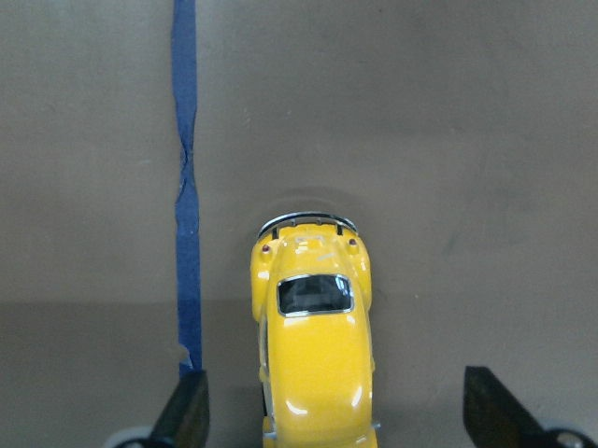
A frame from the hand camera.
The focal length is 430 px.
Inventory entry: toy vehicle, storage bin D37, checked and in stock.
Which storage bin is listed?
Bin D37

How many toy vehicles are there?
Just one

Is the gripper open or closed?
Open

What's the distance to the yellow beetle car @ (x=316, y=355) from the camera position?
I'd say 15.0 centimeters.

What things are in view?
A toy car, a strip of blue tape on a grey-brown surface, and two dark gripper fingers.

